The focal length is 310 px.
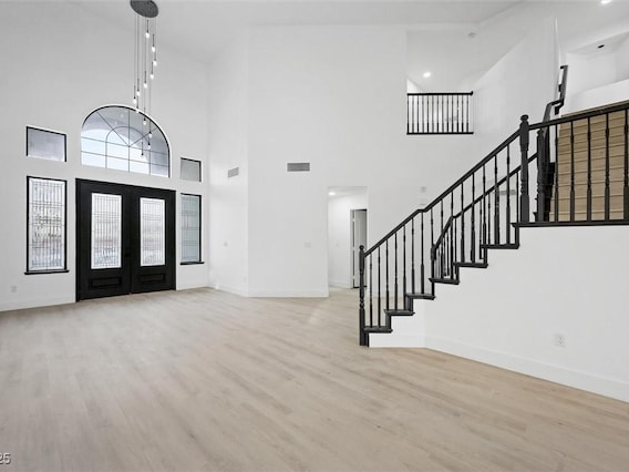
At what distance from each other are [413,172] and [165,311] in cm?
597

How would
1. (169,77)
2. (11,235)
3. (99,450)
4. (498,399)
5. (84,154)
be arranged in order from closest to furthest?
(99,450) < (498,399) < (11,235) < (84,154) < (169,77)

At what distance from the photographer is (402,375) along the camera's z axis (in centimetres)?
300

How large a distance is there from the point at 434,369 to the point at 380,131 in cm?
555

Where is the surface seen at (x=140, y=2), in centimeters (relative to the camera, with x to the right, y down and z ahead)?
(-366, -488, 638)

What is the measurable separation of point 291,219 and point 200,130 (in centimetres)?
391

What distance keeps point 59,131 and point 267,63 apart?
15.2ft

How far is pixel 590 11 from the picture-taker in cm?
680

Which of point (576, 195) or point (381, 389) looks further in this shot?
point (576, 195)

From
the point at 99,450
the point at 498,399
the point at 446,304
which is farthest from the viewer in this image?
the point at 446,304

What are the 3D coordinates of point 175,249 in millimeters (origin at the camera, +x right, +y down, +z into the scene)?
(-3644, 361, 8005)

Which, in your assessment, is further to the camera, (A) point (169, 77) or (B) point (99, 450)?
(A) point (169, 77)

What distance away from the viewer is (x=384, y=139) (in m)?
7.24

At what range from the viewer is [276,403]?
2.44m

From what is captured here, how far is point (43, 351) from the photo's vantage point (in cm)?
351

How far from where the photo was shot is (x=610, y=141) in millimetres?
4058

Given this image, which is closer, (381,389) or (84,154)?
(381,389)

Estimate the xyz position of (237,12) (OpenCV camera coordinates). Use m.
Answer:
(-1.71, -4.91, 6.81)

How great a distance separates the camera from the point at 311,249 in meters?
7.16

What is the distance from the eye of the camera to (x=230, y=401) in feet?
8.08

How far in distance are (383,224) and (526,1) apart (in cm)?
574

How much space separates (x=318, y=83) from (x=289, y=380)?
21.4 ft

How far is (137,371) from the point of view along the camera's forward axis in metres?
3.00
